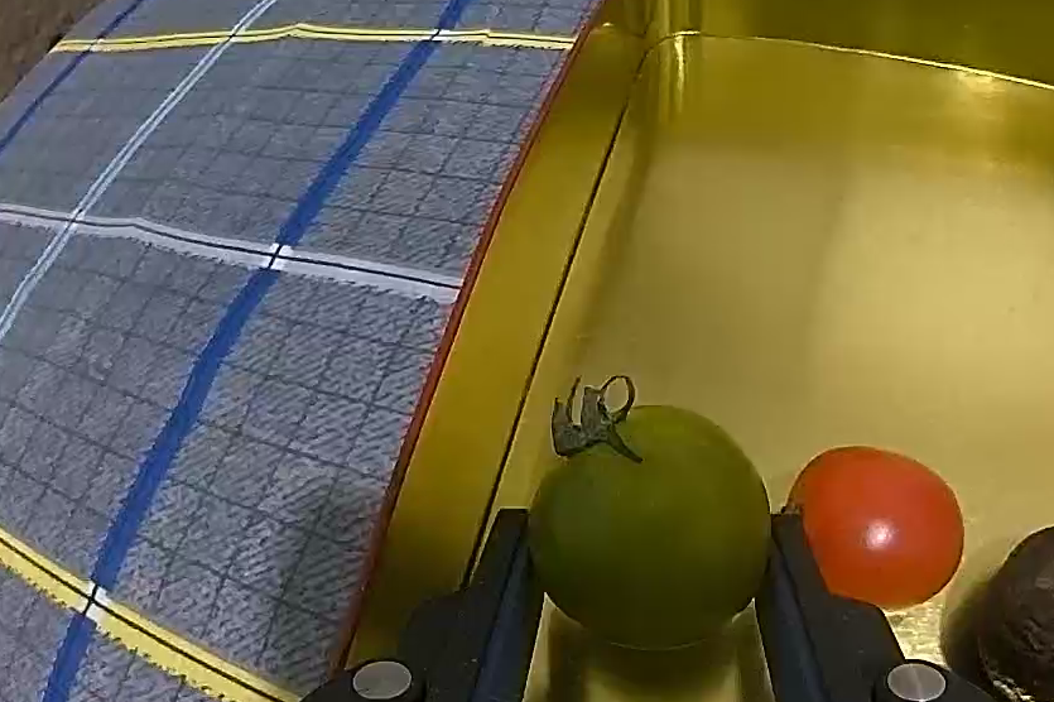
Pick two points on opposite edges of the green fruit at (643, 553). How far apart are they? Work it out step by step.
Actual span ≈ 3.6 cm
Opposite edges: (622, 644), (679, 408)
Span in the image = sqrt((679 - 622)^2 + (644 - 408)^2) = 243 px
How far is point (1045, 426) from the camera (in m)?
0.16
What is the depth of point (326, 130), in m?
0.23
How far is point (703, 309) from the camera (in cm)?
18.4
